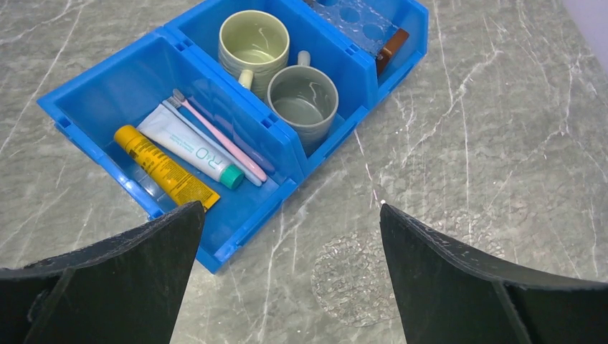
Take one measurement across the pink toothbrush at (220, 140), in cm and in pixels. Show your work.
Physical size ≈ 17.8 cm
Edge pixels: (173, 96), (263, 180)
Apparent size = √((263 − 173)² + (180 − 96)²) = 123 px
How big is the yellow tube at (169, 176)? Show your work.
Physical size ≈ 15.0 cm
Edge pixels: (115, 133), (209, 208)
Apparent size = √((209 − 115)² + (208 − 133)²) = 120 px
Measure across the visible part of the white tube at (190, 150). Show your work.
Physical size ≈ 3.5 cm
Edge pixels: (184, 159), (201, 138)
Apparent size = √((201 − 184)² + (159 − 138)²) = 27 px
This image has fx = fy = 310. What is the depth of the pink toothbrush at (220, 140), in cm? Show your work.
Depth = focal length × physical size / apparent size = 310 × 17.8 / 123 = 44.9 cm
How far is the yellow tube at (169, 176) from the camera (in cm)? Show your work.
Depth = focal length × physical size / apparent size = 310 × 15.0 / 120 = 38.8 cm
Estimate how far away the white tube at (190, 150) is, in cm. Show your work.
Depth = focal length × physical size / apparent size = 310 × 3.5 / 27 = 40.2 cm
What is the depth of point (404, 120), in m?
0.51
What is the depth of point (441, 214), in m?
0.46
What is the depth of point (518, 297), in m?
0.05
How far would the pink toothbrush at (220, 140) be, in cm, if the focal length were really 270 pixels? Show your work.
Depth = focal length × physical size / apparent size = 270 × 17.8 / 123 = 39.1 cm
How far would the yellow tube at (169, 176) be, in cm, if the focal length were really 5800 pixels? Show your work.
Depth = focal length × physical size / apparent size = 5800 × 15.0 / 120 = 725.0 cm
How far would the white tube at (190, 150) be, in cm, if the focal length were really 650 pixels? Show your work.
Depth = focal length × physical size / apparent size = 650 × 3.5 / 27 = 84.3 cm
